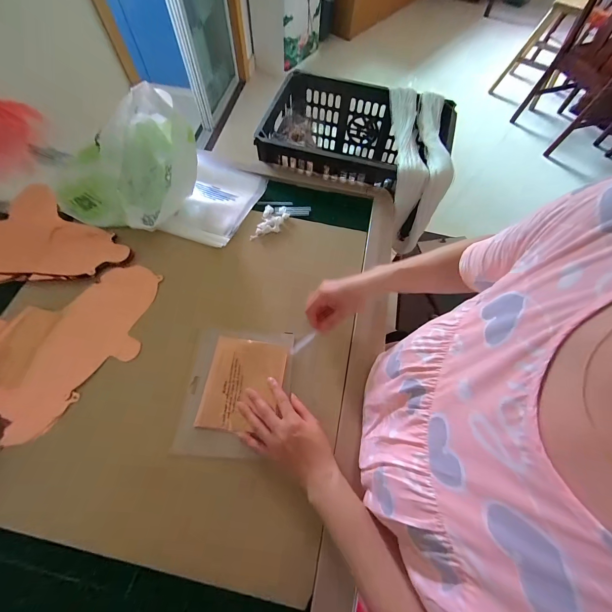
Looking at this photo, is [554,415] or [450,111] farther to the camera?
[450,111]

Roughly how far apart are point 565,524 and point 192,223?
631mm

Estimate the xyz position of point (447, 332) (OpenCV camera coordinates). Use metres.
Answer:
(0.151, 0.028, 0.302)

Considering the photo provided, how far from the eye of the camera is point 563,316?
202mm

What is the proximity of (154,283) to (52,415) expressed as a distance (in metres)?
0.249

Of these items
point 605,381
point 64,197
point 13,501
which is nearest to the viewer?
point 605,381

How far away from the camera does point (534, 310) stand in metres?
0.224

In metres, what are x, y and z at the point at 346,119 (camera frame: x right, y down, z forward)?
(0.120, -0.547, 0.828)

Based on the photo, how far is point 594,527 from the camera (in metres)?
0.148

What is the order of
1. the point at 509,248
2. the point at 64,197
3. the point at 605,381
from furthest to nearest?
1. the point at 64,197
2. the point at 509,248
3. the point at 605,381

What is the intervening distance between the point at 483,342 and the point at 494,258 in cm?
12.4

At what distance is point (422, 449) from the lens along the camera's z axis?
0.265 m

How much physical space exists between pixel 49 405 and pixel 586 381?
0.619 meters

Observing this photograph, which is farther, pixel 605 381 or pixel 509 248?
pixel 509 248

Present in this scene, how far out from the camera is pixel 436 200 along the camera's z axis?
2.177ft

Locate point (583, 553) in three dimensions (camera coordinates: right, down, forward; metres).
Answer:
(0.147, 0.131, 0.149)

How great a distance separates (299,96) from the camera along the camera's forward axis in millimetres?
789

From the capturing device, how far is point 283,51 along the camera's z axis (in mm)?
2131

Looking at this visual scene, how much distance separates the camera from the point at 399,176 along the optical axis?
2.054 feet

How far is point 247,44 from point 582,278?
8.692 feet

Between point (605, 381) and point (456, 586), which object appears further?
point (456, 586)

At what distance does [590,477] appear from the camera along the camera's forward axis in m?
0.156

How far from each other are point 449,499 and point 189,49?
2328 mm
